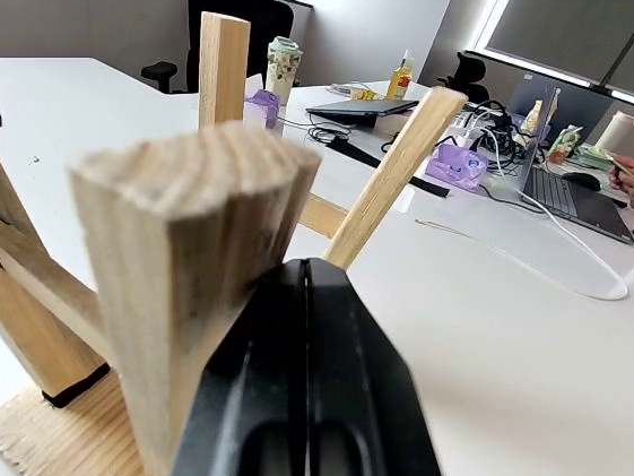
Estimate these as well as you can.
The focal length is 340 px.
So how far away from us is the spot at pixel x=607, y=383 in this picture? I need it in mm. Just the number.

361

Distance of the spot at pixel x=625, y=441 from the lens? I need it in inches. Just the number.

11.9

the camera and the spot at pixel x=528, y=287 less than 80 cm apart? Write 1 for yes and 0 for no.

1

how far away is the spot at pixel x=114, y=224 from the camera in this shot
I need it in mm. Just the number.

72

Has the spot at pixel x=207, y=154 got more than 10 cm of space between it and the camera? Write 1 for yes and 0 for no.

0

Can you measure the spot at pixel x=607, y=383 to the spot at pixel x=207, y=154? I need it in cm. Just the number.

46.9

